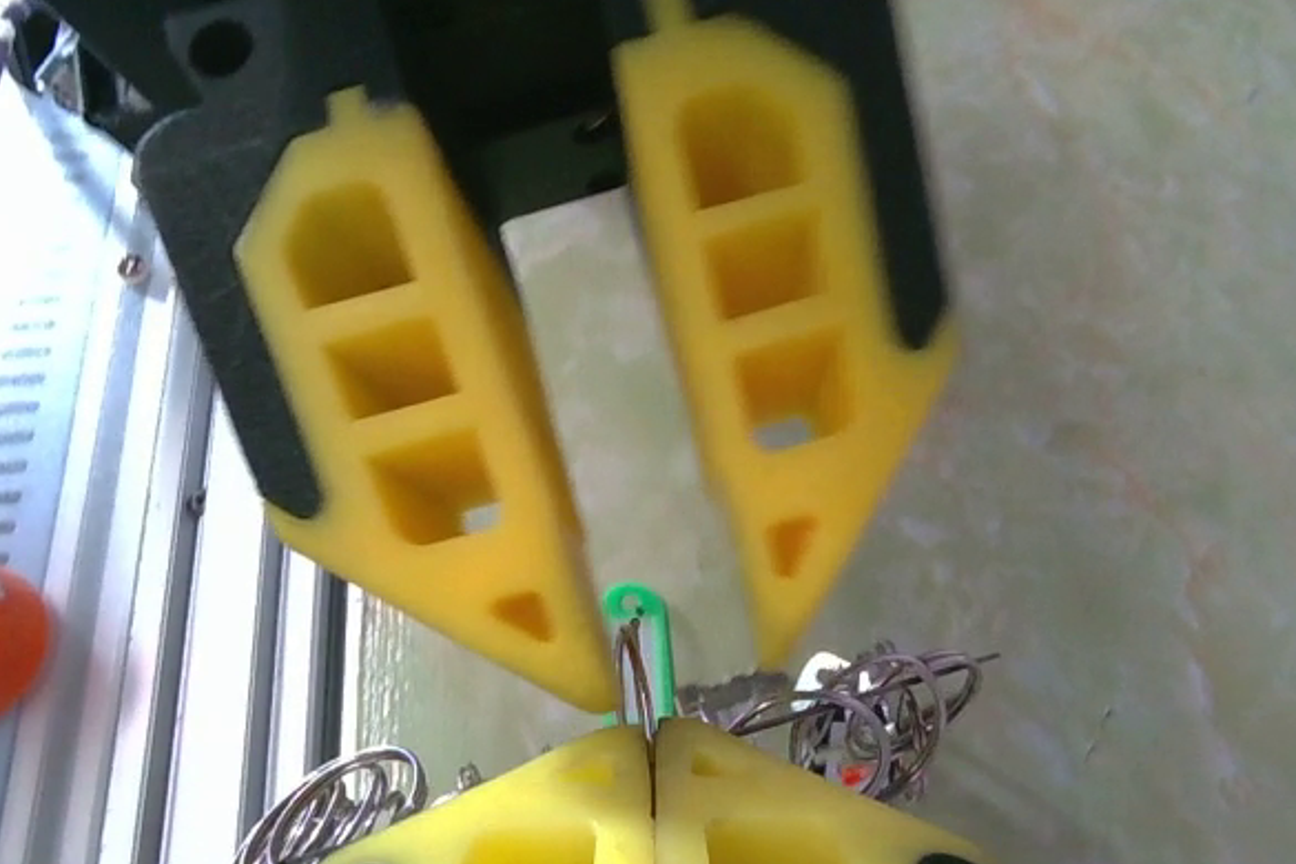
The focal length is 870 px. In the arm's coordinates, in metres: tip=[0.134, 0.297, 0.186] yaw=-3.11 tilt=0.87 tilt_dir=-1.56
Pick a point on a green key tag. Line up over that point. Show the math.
Green key tag: at (632, 603)
Going straight down, the gripper lands at: (644, 808)
Error right in the picture ≈ -0.002 m
Error up in the picture ≈ 0.059 m
Picture right, in the arm's axes = (cos(yaw), sin(yaw)) = (cos(-3.11), sin(-3.11)) = (-1.000, -0.032)
Picture up, in the arm's axes = (-sin(yaw), cos(yaw)) = (0.032, -1.000)
Move = error right × picture right + error up × picture up = -0.002 × (-1.000, -0.032) + 0.059 × (0.032, -1.000) = (0.004, -0.059) m
New position = tip + move = (0.134, 0.297) + (0.004, -0.059) = (0.138, 0.238) m
Distance to move = √(0.004² + (-0.059)²) = 0.059 m
Lined up before moving (within 0.02 m)? 0.059 ≥ 0.02, so no
